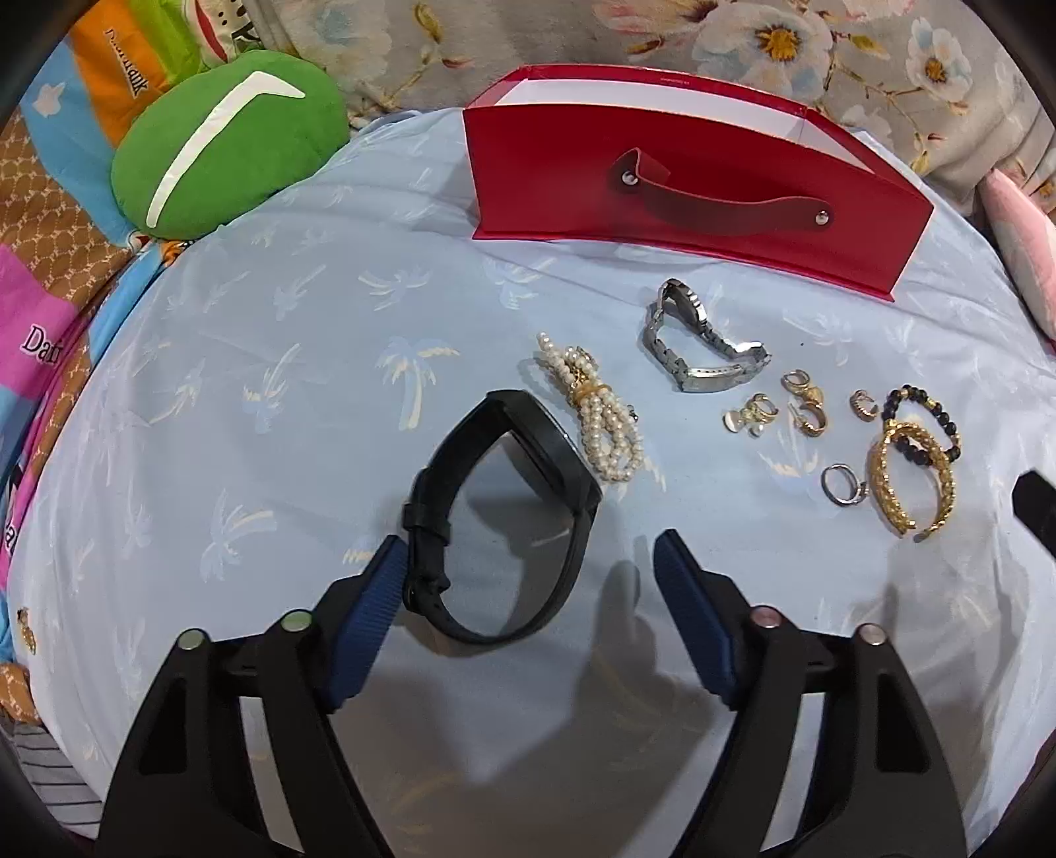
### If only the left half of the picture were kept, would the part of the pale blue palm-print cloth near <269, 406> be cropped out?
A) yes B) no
B

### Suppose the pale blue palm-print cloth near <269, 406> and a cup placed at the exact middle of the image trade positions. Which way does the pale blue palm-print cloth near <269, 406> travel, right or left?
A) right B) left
A

